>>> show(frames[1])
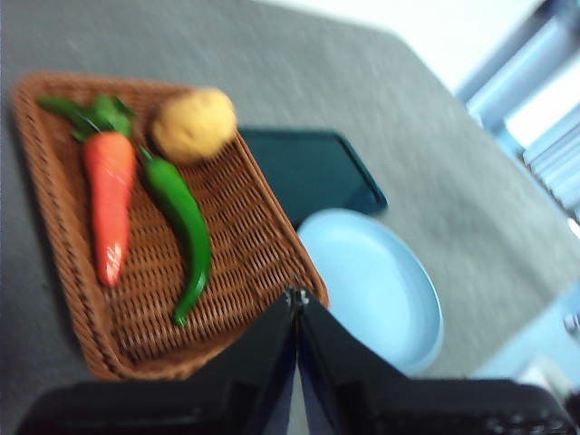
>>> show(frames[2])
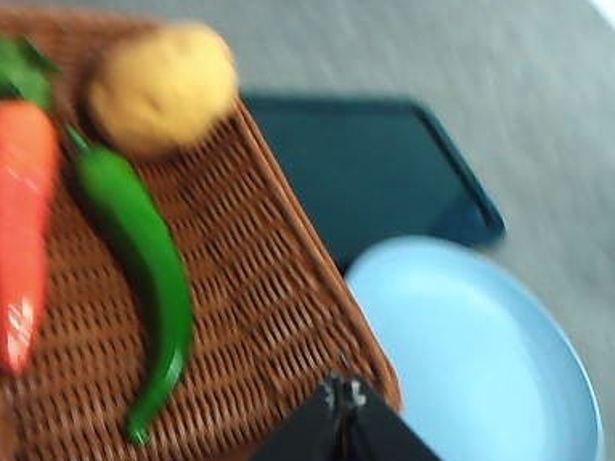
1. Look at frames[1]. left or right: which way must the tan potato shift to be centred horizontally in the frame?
Right
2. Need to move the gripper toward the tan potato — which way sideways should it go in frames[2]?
Left
